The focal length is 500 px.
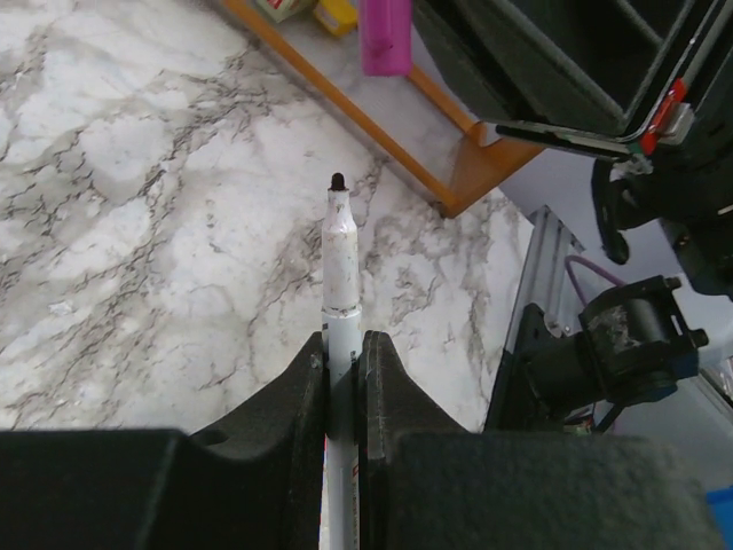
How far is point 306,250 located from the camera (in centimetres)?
37.4

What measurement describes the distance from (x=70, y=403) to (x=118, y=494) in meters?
0.237

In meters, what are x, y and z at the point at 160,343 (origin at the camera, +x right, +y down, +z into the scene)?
(-0.112, 0.037, 0.270)

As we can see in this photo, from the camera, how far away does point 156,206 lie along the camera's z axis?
310 millimetres

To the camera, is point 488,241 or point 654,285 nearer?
point 654,285

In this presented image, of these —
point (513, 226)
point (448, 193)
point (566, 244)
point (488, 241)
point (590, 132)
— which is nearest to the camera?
point (590, 132)

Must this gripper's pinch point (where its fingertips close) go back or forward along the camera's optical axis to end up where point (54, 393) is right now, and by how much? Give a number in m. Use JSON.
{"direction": "forward", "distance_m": 0.078}

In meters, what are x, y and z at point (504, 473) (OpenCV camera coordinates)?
(0.009, 0.013, 0.032)

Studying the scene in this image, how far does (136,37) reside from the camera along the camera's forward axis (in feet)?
1.215

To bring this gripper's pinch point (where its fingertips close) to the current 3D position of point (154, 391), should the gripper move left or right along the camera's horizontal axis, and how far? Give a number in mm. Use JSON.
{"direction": "left", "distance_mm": 104}

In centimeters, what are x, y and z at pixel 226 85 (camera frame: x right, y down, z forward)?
(-11.5, -15.5, 40.8)

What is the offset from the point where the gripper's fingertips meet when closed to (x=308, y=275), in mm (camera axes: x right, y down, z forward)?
(-37, -20, 215)

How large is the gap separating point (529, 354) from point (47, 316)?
15.44 inches

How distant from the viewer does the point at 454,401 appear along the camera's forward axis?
1.302 feet

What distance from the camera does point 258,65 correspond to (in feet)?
1.471

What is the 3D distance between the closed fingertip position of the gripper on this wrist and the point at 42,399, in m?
0.164

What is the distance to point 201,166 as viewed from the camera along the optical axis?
34.8cm

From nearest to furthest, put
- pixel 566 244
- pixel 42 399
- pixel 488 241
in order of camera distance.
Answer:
pixel 42 399, pixel 488 241, pixel 566 244

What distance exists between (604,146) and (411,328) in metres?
0.281

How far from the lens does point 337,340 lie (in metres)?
0.115

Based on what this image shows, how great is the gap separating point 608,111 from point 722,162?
4.04 inches

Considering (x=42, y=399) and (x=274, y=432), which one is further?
(x=42, y=399)

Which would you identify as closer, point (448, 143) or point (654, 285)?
point (654, 285)

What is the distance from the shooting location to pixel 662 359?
0.360 m

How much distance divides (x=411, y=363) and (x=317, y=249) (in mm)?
115

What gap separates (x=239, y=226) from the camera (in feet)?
1.134

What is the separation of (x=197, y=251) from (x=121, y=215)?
4.7 centimetres
